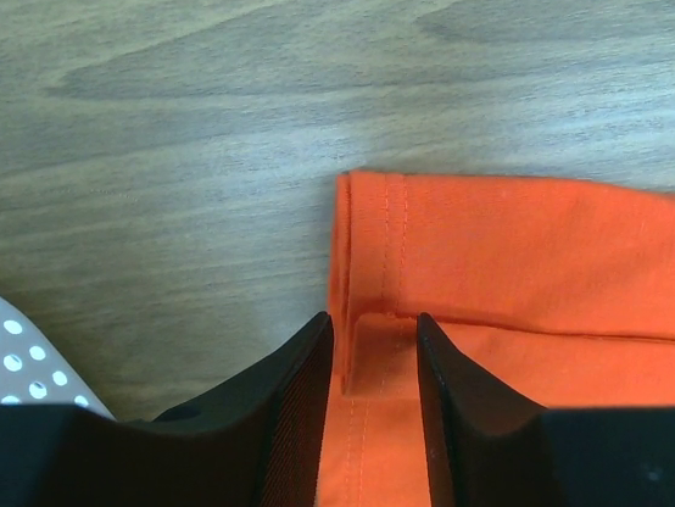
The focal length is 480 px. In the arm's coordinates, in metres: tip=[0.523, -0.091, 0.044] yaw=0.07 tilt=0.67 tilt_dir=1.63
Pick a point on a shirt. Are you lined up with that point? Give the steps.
Shirt: at (546, 245)
Where the gripper would land if lowered straight down: (375, 298)
Error right in the picture: about 0.058 m
Error up in the picture: about 0.018 m
Picture right, in the arm's axes = (cos(yaw), sin(yaw)) = (cos(0.07), sin(0.07)) = (0.998, 0.070)
Picture up, in the arm's axes = (-sin(yaw), cos(yaw)) = (-0.070, 0.998)
Move = error right * picture right + error up * picture up = 0.058 * (0.998, 0.070) + 0.018 * (-0.070, 0.998) = (0.057, 0.022) m
Target = tip + move = (0.523, -0.091) + (0.057, 0.022) = (0.580, -0.069) m
Length of the move = sqrt(0.057^2 + 0.022^2) = 0.061 m
Lined up (within 0.02 m)? 0.061 >= 0.02, so no
